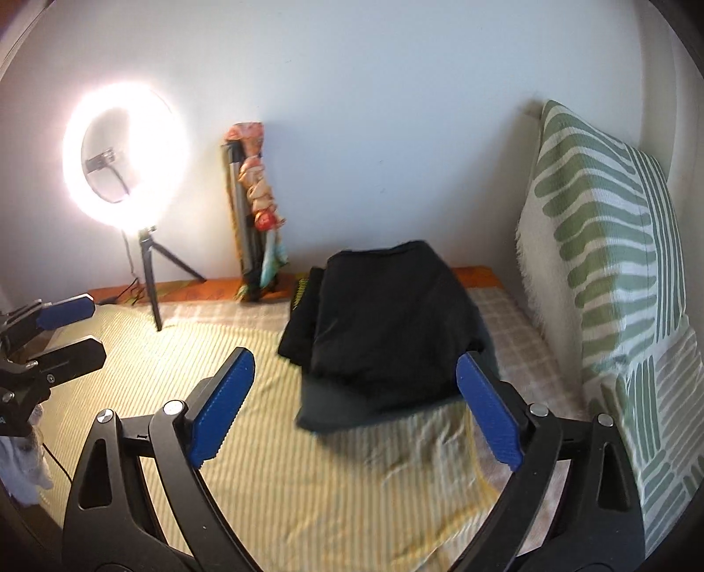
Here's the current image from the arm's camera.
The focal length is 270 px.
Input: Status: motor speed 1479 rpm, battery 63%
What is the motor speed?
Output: The motor speed is 1479 rpm.
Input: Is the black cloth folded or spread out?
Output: The black cloth is folded.
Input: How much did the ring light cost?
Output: Can't tell from the photo.
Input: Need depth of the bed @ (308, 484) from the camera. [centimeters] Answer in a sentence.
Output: The bed @ (308, 484) has a depth from the camera of 23.7 centimetres.
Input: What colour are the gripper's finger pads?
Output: The gripper's finger pads are blue.
